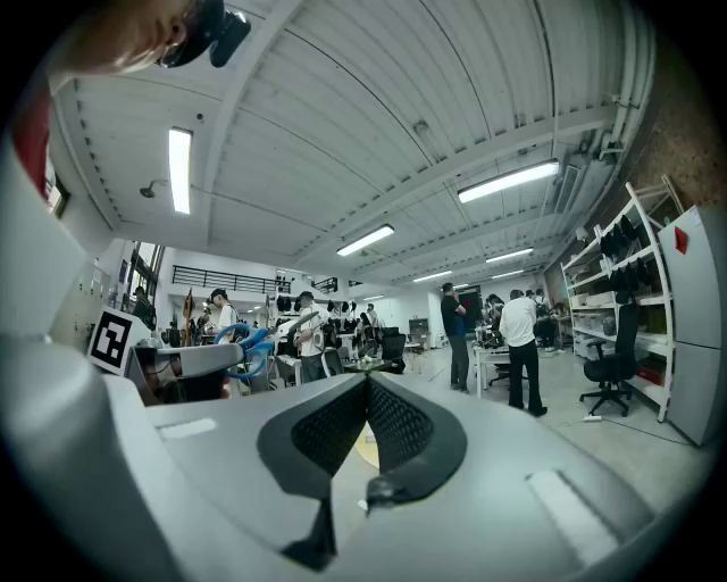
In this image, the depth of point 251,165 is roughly 1.38 m.
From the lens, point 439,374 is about 3.14 m away.
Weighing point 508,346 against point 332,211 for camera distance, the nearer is point 508,346.
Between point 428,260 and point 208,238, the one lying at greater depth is point 428,260.
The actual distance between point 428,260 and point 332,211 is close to 3.10 m.
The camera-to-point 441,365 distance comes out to 3.73 m.
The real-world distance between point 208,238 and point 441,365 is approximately 5.53 m.
